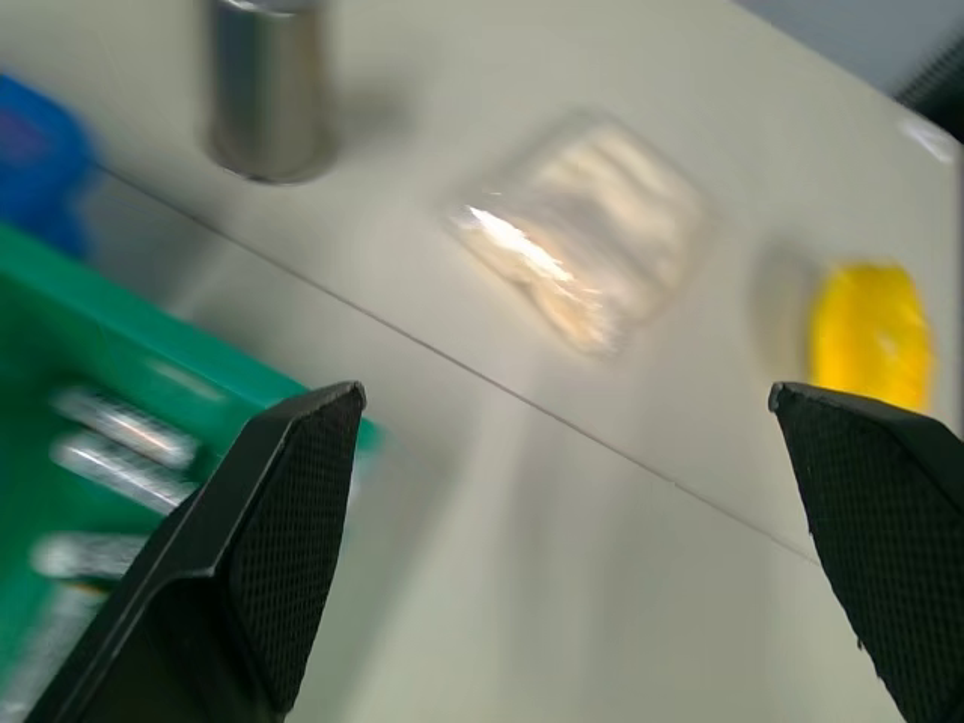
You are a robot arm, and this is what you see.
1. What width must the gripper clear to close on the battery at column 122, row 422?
Somewhere near 1.3 cm.
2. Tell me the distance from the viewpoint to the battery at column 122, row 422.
About 20.0 cm from the camera.
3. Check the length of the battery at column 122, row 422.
It measures roughly 5.2 cm.
